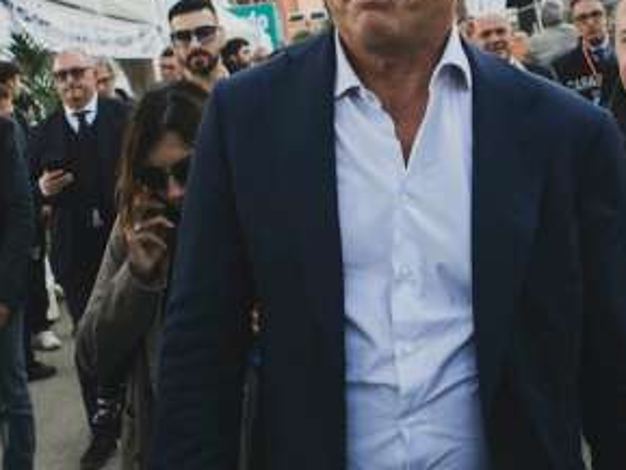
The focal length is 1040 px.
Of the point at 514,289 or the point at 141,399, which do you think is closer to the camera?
the point at 514,289

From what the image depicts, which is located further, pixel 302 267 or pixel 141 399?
pixel 141 399

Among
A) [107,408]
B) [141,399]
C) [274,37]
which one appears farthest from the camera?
[274,37]

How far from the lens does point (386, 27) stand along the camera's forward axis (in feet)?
6.12

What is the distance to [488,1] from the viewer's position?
1175cm

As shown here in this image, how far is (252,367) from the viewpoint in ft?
7.00

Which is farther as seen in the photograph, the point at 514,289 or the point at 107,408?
the point at 107,408

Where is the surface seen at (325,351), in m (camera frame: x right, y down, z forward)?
(0.02, 0.19, 1.79)

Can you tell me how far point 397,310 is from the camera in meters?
1.81

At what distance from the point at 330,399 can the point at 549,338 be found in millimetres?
395

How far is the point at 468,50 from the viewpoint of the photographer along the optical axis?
202 centimetres

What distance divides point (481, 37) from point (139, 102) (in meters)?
4.93

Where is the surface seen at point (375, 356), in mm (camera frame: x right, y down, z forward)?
(109, 206, 1828)

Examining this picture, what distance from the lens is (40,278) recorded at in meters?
7.52

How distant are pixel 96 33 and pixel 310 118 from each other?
8.70 metres

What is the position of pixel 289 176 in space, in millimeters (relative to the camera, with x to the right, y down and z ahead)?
(-41, -105, 1836)

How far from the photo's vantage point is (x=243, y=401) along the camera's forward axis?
81.9 inches

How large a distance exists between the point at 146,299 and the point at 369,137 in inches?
39.2

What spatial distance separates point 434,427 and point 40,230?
18.2 feet

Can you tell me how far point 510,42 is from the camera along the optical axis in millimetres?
7482

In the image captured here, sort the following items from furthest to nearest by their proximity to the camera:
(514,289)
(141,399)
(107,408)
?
(107,408)
(141,399)
(514,289)

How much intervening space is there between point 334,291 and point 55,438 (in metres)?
4.78

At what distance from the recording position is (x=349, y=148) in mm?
1897
